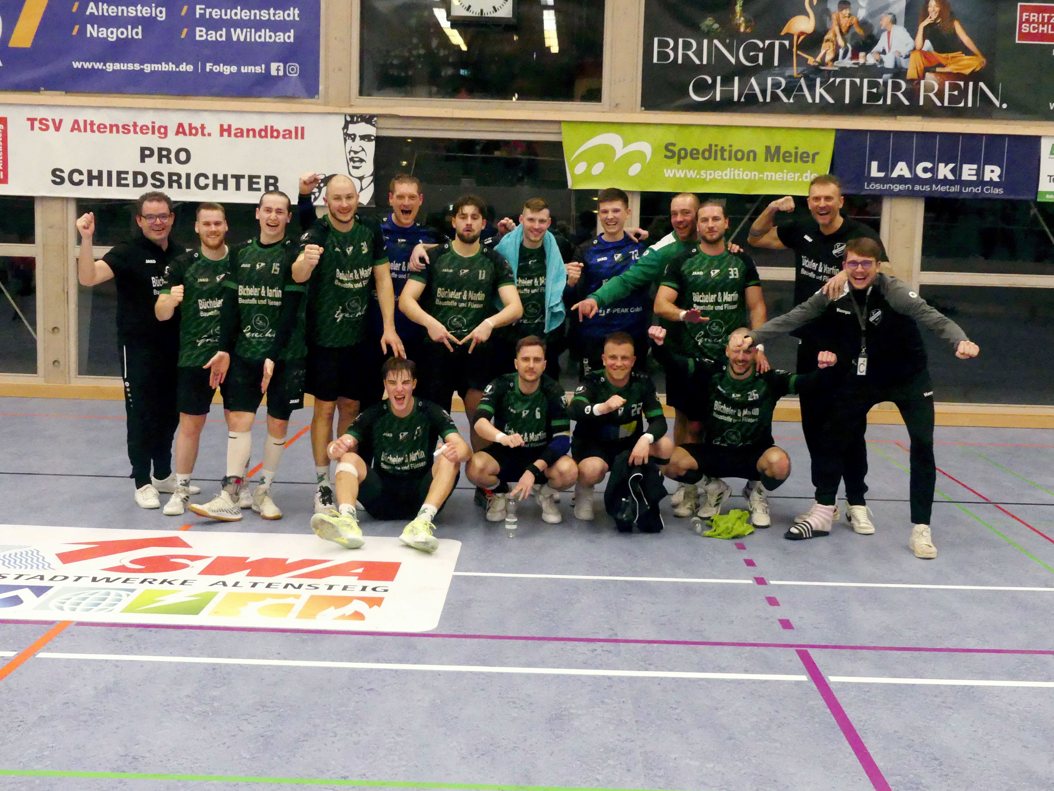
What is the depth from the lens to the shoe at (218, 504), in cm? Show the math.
Edges: (189, 506), (241, 516)
True span across the view ≈ 29.8 cm
Span in pixels = sqrt((241 - 189)^2 + (516 - 506)^2) = 53 px
Focal length ≈ 1280 px
Depth = focal length * true span / span in pixels = 1280 * 29.8 / 53 = 719.7 cm
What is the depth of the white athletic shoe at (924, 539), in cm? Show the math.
Edges: (915, 524), (926, 558)
True span across the view ≈ 19.1 cm
Span in pixels = sqrt((926 - 915)^2 + (558 - 524)^2) = 36 px
Depth = focal length * true span / span in pixels = 1280 * 19.1 / 36 = 679.1 cm
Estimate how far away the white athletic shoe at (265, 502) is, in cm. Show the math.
Edges: (257, 485), (274, 519)
True span across the view ≈ 21.9 cm
Span in pixels = sqrt((274 - 257)^2 + (519 - 485)^2) = 38 px
Depth = focal length * true span / span in pixels = 1280 * 21.9 / 38 = 737.7 cm
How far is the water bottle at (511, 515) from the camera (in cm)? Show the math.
Edges: (510, 495), (510, 537)
True span across the view ≈ 23.2 cm
Span in pixels = 537 - 495 = 42 px
Depth = focal length * true span / span in pixels = 1280 * 23.2 / 42 = 707.0 cm
